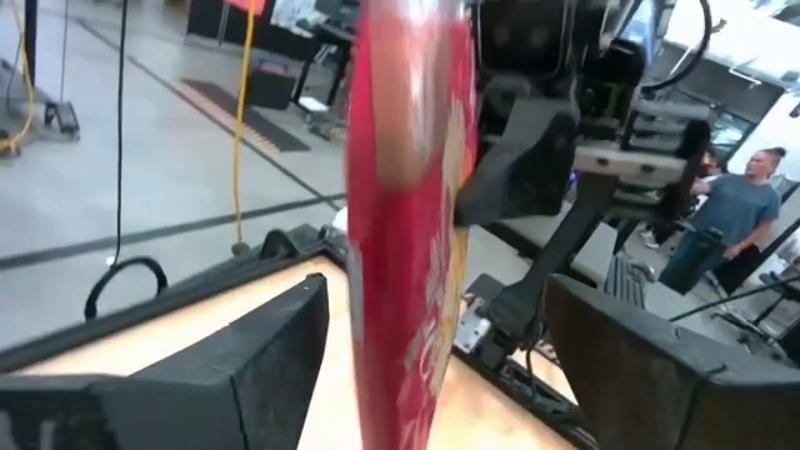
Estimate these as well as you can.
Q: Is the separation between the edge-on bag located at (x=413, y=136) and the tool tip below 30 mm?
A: No
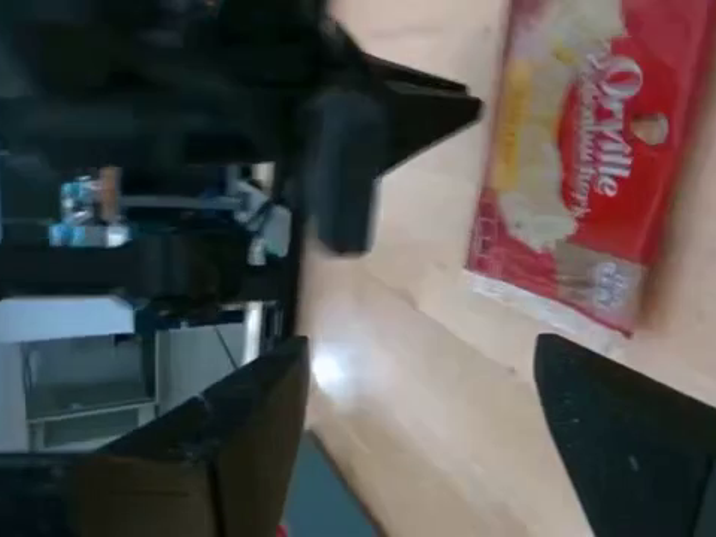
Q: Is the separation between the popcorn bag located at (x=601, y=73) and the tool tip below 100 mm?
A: No
